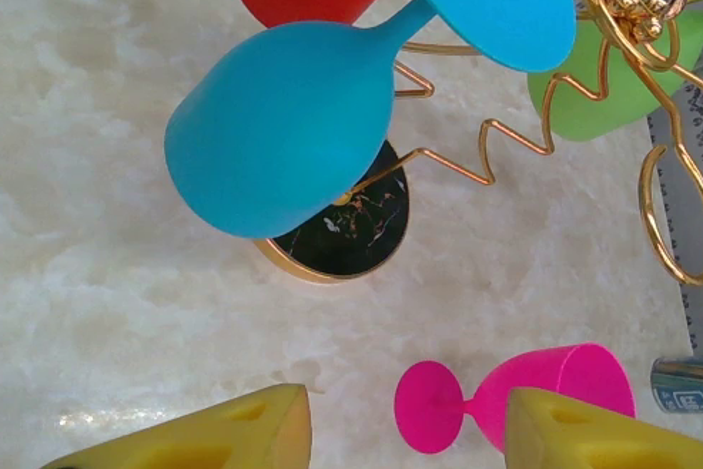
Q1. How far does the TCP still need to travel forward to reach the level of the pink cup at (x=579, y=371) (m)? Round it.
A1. Approx. 0.22 metres.

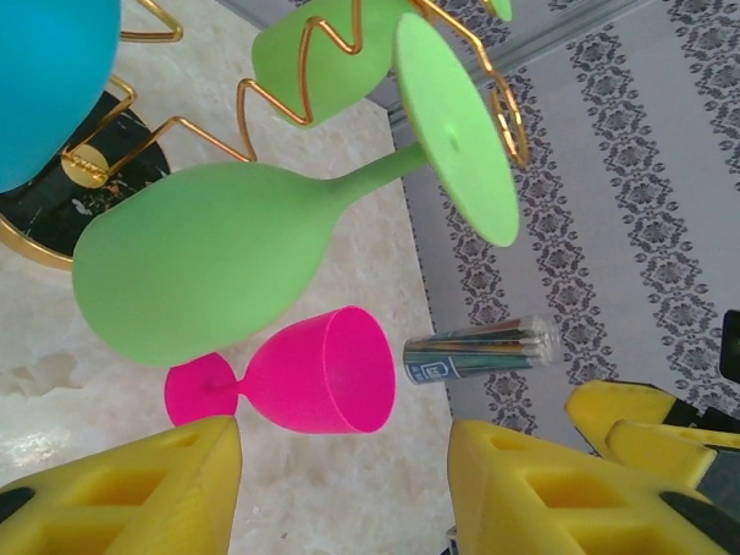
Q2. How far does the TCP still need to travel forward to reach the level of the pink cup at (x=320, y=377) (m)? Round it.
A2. Approx. 0.16 metres.

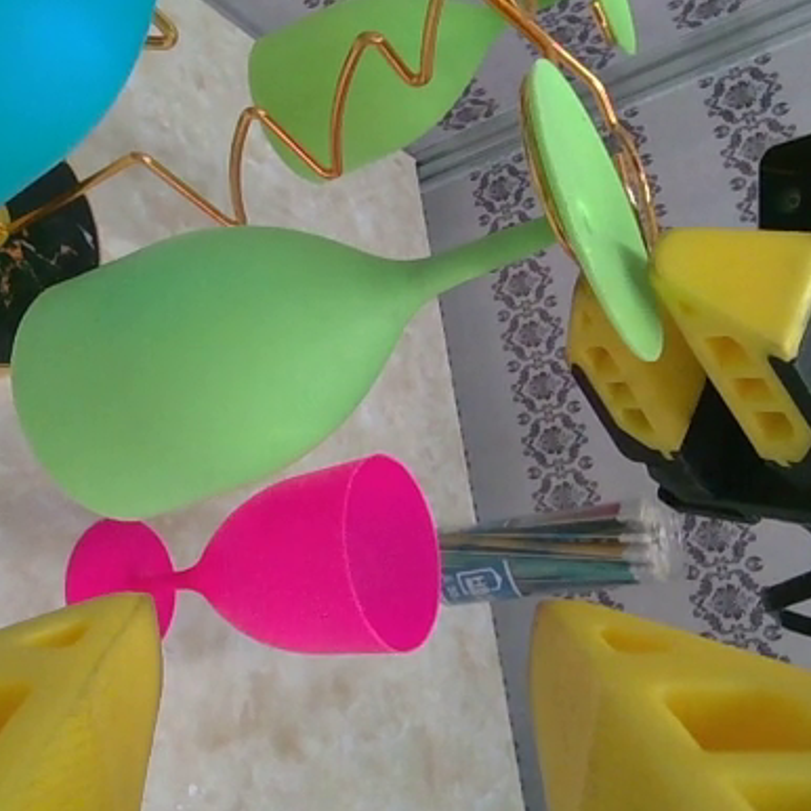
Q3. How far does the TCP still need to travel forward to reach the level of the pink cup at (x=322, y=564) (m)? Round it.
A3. Approx. 0.18 metres.

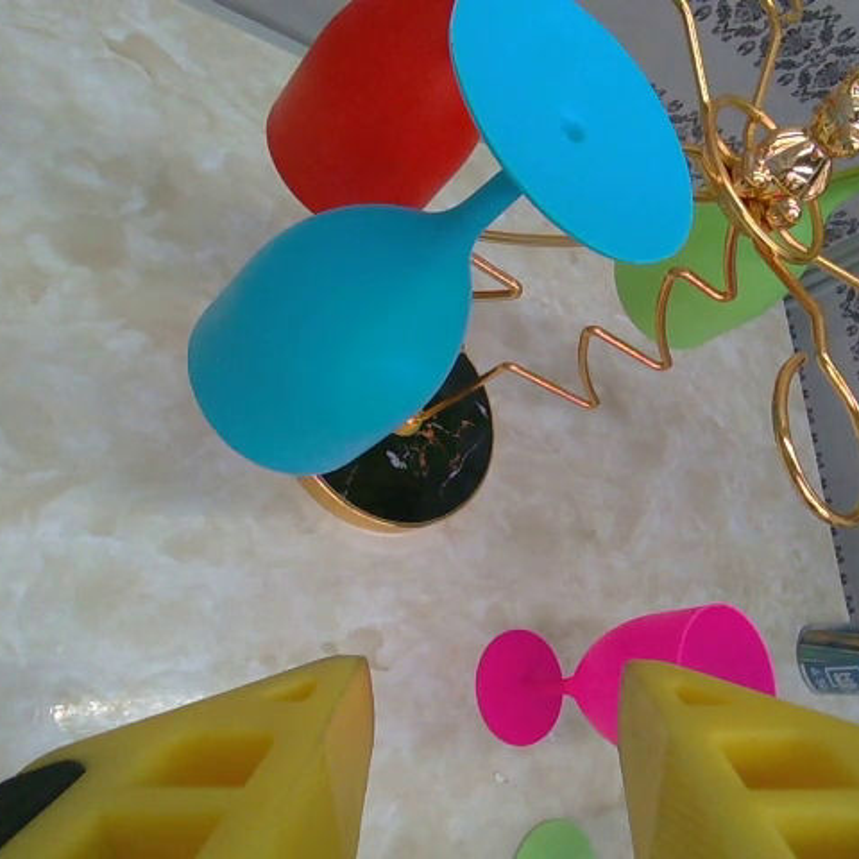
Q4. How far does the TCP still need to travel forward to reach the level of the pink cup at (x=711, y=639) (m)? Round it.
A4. Approx. 0.23 metres.

